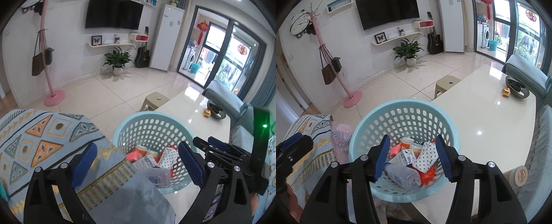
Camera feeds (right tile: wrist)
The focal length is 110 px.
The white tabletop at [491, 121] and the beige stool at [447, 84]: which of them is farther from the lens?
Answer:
That would be the beige stool.
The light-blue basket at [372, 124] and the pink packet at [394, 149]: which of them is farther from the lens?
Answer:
That would be the pink packet.
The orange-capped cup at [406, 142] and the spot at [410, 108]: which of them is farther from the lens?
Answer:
That would be the orange-capped cup at [406, 142].
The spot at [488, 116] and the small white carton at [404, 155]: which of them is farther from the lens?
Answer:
That would be the spot at [488, 116].
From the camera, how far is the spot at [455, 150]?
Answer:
Approximately 8.6 centimeters.
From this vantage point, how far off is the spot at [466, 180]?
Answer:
Somewhere near 5.2 centimeters.
